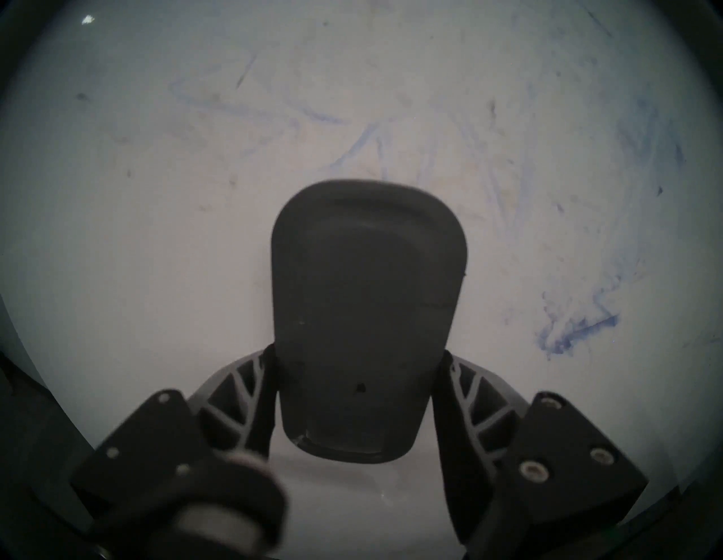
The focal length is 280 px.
From the viewpoint of this photo, pixel (371, 38) is 7 cm away.
The image puts pixel (335, 318) at a depth of 9 cm.
The range from the camera to the eraser at (367, 313) is 9 cm.
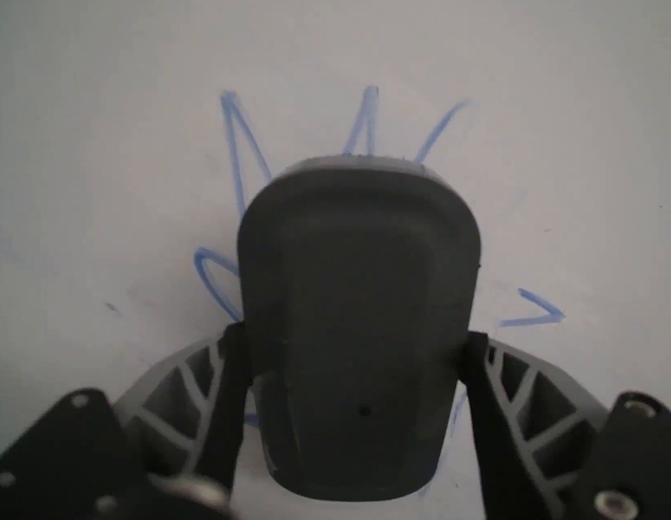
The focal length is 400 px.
From the viewpoint of this photo, pixel (35, 210) is 14 cm away.
The image puts the dark grey eraser at (357, 256) at a depth of 10 cm.
The range from the camera to pixel (465, 26) is 12 cm.
